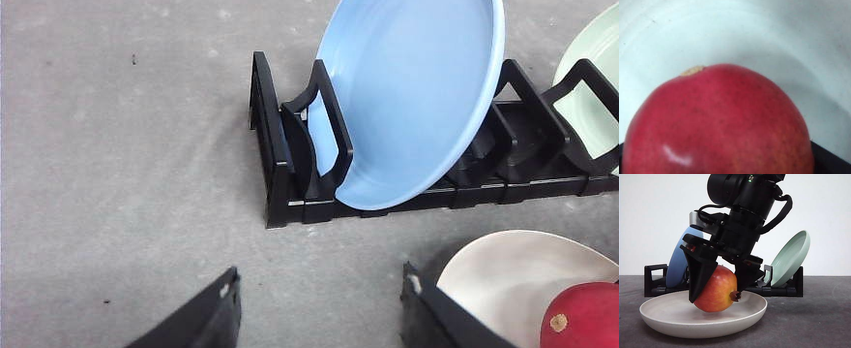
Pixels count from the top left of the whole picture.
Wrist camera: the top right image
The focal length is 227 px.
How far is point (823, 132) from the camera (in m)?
0.14
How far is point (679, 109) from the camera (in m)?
0.08
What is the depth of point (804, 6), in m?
0.13
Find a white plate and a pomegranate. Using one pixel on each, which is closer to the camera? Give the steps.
White plate: pixel (728, 20), depth ≈ 14.8 cm
Pomegranate: pixel (718, 135), depth ≈ 7.0 cm
Depths: 7.0 < 14.8
Answer: pomegranate
